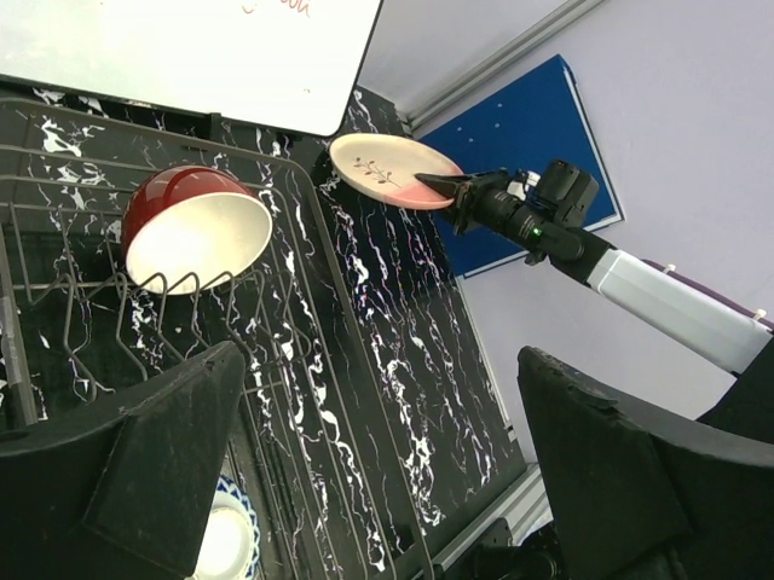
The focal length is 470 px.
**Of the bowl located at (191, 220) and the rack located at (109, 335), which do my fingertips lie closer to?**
The bowl

